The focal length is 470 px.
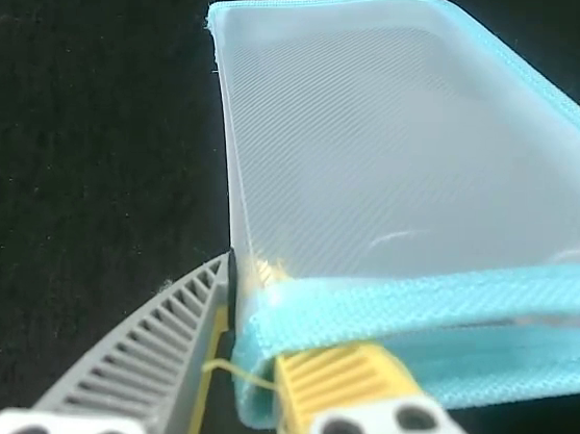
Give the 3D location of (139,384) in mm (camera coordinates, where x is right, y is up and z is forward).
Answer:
(-27, -30, 87)

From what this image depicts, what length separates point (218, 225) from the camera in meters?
0.241

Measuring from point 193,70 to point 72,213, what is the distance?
102 millimetres

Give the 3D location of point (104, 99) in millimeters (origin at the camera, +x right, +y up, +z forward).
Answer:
(-103, 66, 261)

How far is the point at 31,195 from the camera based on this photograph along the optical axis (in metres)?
0.245

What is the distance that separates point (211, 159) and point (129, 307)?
0.279ft

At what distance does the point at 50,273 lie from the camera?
0.233m

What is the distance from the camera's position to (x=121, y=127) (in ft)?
0.839

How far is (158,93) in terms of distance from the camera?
0.261 metres

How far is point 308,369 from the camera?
95 mm

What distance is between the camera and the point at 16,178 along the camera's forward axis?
24.9 centimetres

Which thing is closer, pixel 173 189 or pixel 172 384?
pixel 172 384

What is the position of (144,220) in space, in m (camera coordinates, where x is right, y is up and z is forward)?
(-0.074, -0.002, 0.240)

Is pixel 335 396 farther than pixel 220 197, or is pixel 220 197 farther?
pixel 220 197

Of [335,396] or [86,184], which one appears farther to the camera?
[86,184]

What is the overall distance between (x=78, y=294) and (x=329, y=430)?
0.188 metres

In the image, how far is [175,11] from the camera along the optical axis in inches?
10.81

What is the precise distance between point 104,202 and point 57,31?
0.113 meters

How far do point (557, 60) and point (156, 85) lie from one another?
225 millimetres

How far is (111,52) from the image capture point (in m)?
0.268

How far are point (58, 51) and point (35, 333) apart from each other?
0.516 feet
